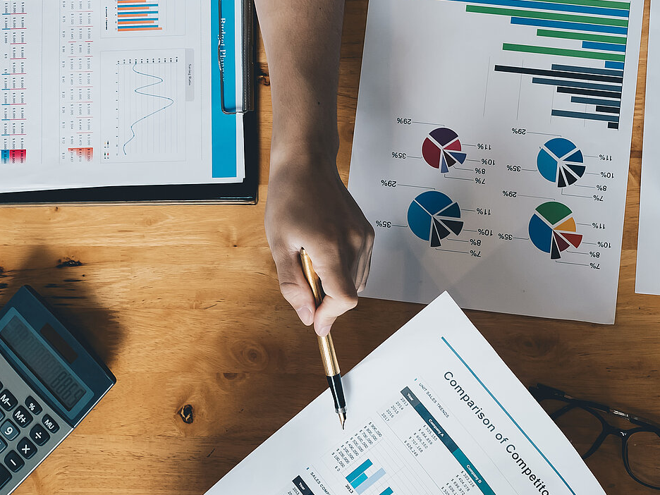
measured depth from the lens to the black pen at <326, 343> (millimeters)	645
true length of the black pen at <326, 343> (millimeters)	126
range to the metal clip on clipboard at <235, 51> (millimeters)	700
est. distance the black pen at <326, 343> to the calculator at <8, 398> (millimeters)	241
